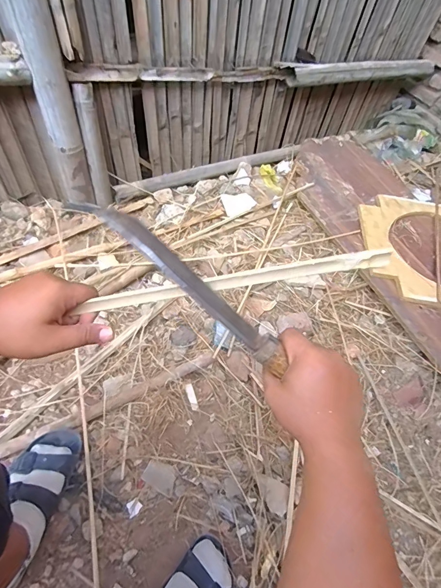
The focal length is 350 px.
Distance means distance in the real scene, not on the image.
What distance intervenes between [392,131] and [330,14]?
0.56 metres

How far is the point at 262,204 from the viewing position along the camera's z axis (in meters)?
1.19

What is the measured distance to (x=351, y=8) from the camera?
3.480ft

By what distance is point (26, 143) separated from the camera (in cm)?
91.7

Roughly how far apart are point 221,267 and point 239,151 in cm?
49.4

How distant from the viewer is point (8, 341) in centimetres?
31.9

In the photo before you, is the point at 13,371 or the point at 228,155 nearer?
the point at 13,371

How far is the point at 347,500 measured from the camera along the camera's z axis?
0.894 ft

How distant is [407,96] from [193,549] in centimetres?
183.1

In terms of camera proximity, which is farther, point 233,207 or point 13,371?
point 233,207

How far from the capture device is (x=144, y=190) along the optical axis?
108.2cm

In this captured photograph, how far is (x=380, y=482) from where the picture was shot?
2.479 feet

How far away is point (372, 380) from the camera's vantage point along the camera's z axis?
0.89 metres

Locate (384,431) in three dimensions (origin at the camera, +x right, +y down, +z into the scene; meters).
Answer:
(0.389, 0.327, 0.823)

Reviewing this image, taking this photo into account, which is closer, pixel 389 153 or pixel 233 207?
pixel 233 207

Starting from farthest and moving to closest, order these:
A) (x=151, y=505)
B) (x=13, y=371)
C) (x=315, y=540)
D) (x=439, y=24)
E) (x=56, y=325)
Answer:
(x=439, y=24) > (x=13, y=371) > (x=151, y=505) > (x=56, y=325) > (x=315, y=540)

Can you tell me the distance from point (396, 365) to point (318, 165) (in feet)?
2.56

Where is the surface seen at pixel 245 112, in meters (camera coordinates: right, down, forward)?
(0.084, -0.607, 1.159)

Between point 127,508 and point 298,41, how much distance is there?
131.8 cm

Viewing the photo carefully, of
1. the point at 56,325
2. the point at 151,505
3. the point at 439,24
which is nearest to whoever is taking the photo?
the point at 56,325

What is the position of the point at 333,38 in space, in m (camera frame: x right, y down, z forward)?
(0.360, -0.814, 1.105)

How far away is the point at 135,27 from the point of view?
2.698ft

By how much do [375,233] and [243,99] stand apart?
60.2 cm
